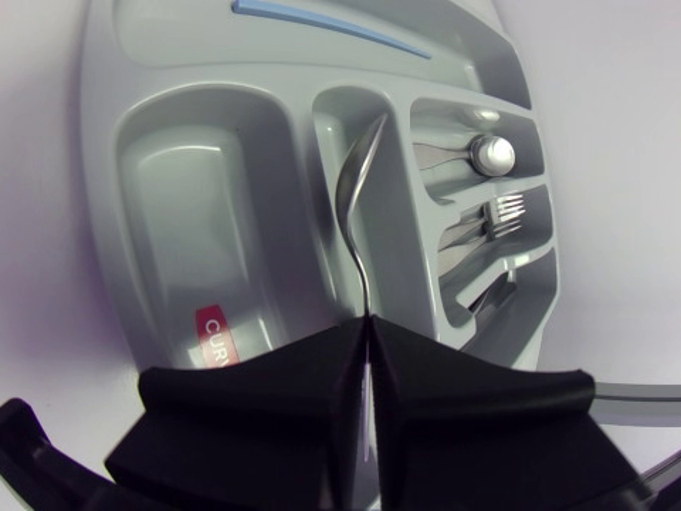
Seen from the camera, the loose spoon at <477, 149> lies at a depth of 25.9cm.
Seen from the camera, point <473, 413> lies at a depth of 3.6cm.
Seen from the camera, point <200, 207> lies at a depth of 11.4cm.
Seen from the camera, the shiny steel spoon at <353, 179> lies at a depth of 9.4cm.
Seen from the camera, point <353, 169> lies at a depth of 9.5cm.
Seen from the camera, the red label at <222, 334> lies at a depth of 12.1cm.
